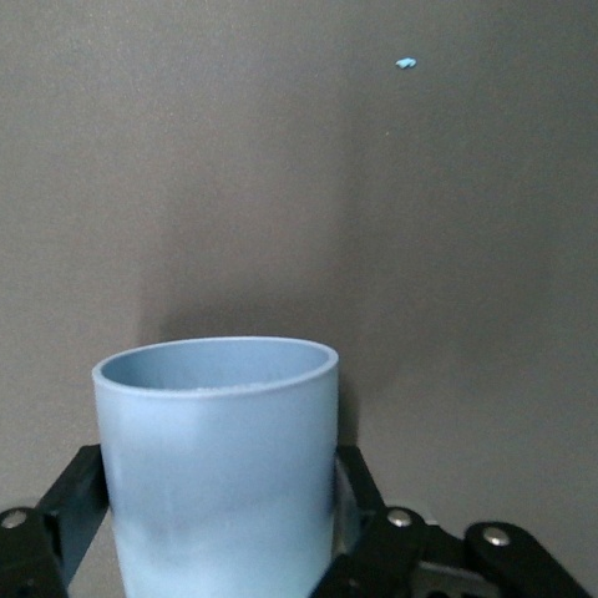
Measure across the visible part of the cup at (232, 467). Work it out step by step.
Physical size ≈ 6.8 cm
Opposite edges: (105, 467), (333, 467)
Size in pixels = 333 - 105 = 228 px
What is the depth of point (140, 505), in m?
0.134
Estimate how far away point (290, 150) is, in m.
0.192
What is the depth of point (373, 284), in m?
0.192
